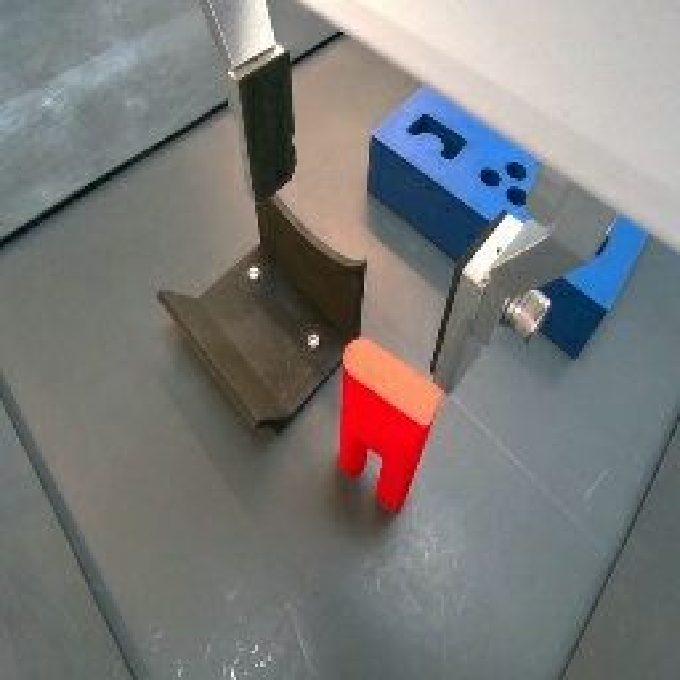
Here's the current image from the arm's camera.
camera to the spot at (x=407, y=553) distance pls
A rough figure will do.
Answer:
27 centimetres
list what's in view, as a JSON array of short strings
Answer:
["red two-pronged piece", "blue block with cut-outs", "black cradle-shaped bracket", "two gripper fingers", "grey work surface"]
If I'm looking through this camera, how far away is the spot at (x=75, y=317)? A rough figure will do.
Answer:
35 centimetres
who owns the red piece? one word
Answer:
Unknown
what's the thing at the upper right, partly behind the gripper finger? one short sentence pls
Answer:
It's a blue block with holes cut into its top.
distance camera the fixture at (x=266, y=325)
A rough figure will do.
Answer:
34 centimetres
